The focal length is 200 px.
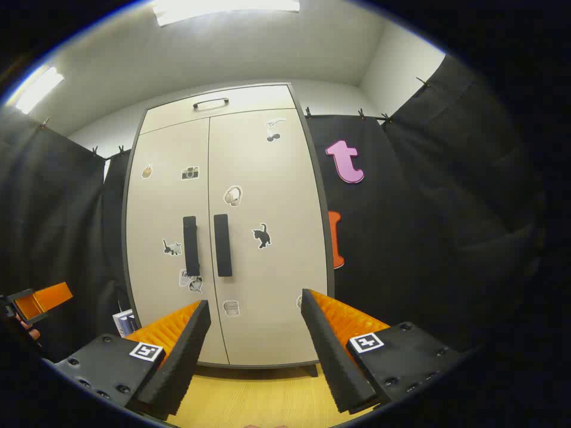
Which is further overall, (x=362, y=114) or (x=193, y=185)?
(x=362, y=114)

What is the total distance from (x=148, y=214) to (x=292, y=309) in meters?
0.449

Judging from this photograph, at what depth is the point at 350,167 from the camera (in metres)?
0.923

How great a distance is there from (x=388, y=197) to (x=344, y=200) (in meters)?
0.261

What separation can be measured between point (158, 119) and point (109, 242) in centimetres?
86.3

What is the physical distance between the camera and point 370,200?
0.885 m

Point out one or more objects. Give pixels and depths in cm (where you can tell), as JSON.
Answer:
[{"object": "slim handle", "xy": [211, 101], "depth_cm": 48.5}, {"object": "tall pale double-door shoe cabinet", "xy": [254, 178], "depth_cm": 43.7}, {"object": "small white box", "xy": [126, 321], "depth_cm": 37.3}, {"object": "yellow wooden floor", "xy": [254, 398]}]

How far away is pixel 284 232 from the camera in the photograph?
0.418 metres

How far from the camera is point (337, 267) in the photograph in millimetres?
804

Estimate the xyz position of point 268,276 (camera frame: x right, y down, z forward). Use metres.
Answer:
(-0.034, 0.156, 0.399)

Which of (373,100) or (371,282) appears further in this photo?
(373,100)

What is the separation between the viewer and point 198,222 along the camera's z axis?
407mm

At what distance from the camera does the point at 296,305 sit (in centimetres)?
39.1

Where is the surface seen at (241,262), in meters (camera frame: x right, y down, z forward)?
(-0.094, 0.122, 0.400)

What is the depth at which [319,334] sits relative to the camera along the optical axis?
9.5 cm

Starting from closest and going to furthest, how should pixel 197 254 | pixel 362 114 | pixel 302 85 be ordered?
1. pixel 197 254
2. pixel 362 114
3. pixel 302 85

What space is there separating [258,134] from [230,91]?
0.261 m

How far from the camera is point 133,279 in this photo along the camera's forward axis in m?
0.362
